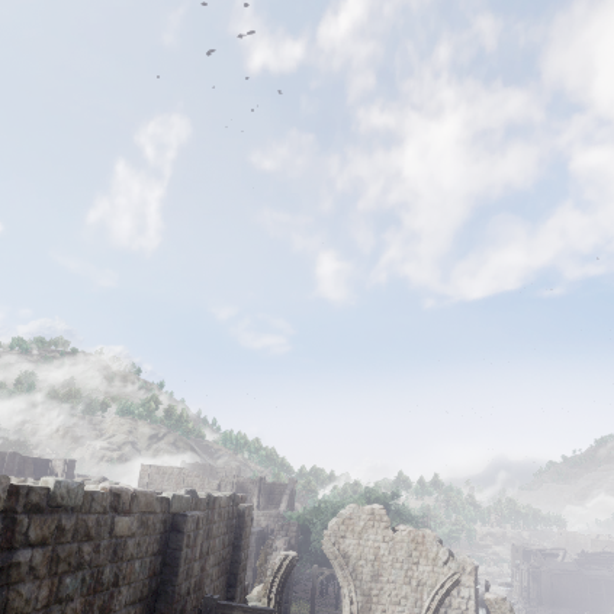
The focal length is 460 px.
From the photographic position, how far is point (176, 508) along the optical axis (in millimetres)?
9540

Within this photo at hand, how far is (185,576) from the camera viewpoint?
9.50 m

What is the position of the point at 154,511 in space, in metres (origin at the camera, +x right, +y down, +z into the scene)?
(-3.08, 4.21, 8.72)

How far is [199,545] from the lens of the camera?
10.4m

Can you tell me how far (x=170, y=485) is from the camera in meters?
59.5

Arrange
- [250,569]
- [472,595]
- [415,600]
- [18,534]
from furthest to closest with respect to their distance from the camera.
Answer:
[250,569] → [472,595] → [415,600] → [18,534]

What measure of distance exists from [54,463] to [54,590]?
7117cm

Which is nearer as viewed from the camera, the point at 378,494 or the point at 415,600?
the point at 415,600

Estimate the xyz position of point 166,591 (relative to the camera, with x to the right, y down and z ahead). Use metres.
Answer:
(-3.00, 6.13, 8.97)

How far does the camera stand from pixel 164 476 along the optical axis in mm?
59997

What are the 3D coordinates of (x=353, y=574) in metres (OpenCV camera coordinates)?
(1.85, 10.90, 17.34)

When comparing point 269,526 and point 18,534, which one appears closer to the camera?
point 18,534

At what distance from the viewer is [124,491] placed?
7655 mm

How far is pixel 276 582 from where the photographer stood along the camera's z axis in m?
17.4

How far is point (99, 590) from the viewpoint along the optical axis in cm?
687

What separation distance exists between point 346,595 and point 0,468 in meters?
52.4

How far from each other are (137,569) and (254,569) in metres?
34.5

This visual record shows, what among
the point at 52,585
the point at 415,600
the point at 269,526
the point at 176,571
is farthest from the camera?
the point at 269,526

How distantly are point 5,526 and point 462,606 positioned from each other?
27.8m

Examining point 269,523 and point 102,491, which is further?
point 269,523

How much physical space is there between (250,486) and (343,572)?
177 ft

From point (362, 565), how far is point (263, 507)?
2102 inches

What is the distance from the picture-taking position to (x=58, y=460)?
64474 millimetres
